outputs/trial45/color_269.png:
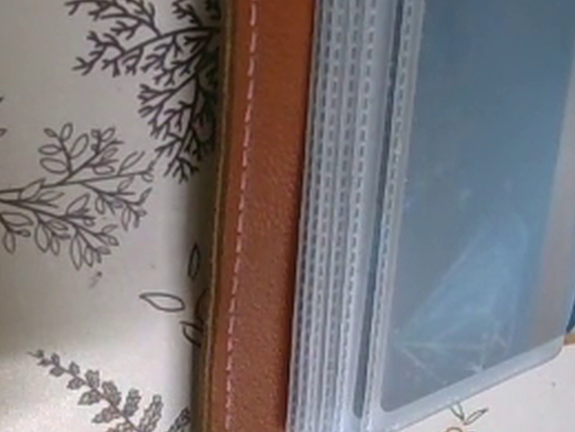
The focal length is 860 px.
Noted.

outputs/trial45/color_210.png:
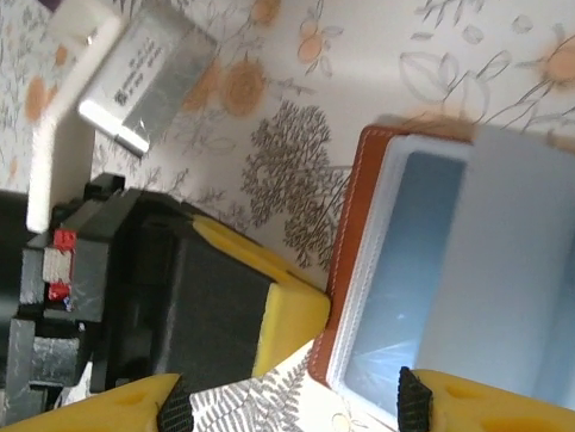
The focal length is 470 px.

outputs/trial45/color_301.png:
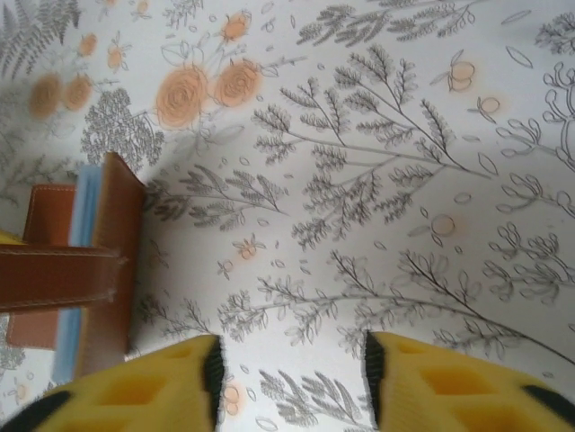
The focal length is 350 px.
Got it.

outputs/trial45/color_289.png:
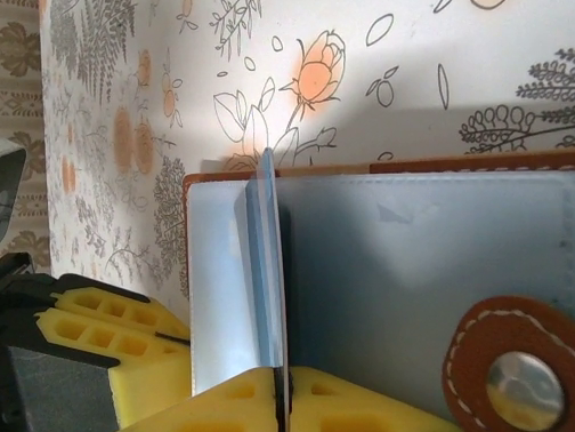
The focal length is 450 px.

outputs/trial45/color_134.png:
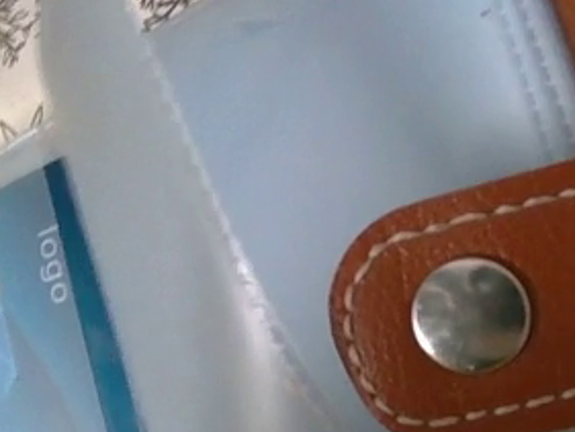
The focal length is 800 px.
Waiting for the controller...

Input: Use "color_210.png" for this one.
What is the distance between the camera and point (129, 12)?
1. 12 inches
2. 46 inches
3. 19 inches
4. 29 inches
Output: 1
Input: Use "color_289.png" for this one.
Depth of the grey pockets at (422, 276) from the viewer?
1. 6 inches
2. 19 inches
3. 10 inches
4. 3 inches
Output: 4
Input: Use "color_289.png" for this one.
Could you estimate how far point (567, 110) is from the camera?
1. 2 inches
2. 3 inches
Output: 2
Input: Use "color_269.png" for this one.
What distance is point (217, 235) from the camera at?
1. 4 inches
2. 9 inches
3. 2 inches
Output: 1
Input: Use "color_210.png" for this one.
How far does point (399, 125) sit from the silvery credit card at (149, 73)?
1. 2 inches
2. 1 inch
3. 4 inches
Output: 3
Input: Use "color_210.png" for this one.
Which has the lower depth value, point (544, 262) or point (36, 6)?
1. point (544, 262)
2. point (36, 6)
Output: 1
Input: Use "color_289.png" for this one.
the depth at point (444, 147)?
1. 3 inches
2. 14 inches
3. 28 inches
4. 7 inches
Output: 1
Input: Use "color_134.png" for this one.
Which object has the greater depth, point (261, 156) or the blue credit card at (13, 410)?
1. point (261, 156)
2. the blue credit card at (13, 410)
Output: 2
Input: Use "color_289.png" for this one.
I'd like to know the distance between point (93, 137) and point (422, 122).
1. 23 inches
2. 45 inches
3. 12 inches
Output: 3
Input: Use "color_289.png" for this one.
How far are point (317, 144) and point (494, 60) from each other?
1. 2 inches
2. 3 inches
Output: 1
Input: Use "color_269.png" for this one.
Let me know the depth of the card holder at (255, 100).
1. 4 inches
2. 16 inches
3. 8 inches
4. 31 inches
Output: 1
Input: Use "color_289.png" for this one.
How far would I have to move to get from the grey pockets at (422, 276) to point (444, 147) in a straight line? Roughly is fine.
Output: 1 inch
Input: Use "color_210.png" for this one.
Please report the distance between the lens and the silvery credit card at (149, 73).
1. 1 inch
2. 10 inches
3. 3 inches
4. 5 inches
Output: 4
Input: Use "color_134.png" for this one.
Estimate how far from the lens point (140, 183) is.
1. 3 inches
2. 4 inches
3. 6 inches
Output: 2
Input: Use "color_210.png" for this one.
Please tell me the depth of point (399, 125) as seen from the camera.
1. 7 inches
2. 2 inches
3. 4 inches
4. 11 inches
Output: 1
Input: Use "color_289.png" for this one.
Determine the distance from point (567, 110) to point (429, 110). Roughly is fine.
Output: 1 inch
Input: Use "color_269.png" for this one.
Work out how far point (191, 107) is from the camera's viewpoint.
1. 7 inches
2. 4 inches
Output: 2
